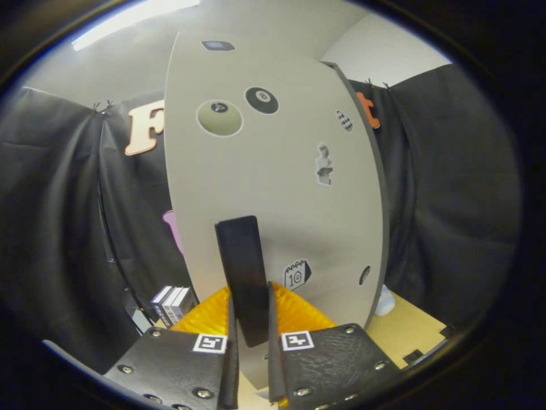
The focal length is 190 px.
From the camera, how far is the spot at pixel (386, 118) (millimeters)?
847
What's the depth to the spot at pixel (125, 215) (millimeters)?
675
Which of these two is further from the camera: the spot at pixel (122, 184), the spot at pixel (396, 279)?
spot at pixel (396, 279)
From where this photo was taken, how far away is the spot at pixel (406, 256) (millimeters)?
945
